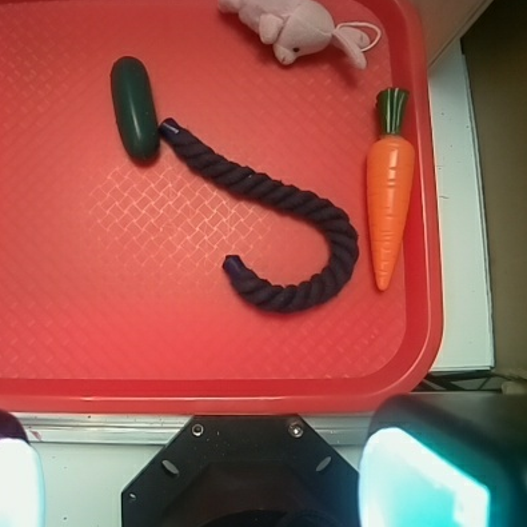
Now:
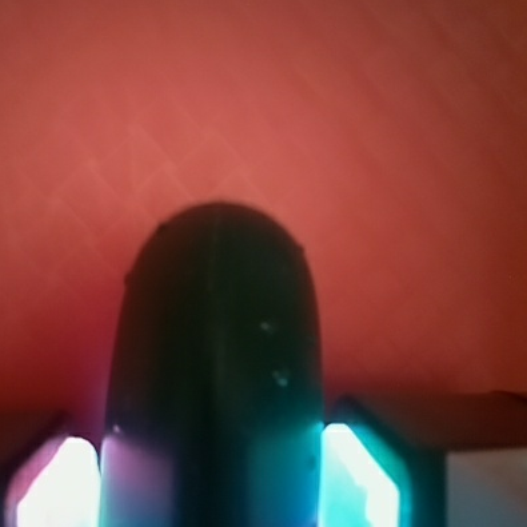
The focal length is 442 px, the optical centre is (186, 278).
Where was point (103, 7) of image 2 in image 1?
[78, 47]
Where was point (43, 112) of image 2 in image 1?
[64, 75]
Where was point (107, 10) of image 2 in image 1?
[79, 48]
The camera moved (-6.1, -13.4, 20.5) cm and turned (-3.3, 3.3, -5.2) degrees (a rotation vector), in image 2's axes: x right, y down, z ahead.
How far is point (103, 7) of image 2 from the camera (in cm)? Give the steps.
In image 1: (78, 47)
Lens distortion: too large to triangulate
Depth ~ 7.6 cm
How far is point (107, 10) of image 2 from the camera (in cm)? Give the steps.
In image 1: (79, 48)
Lens distortion: too large to triangulate
Depth ~ 7.6 cm
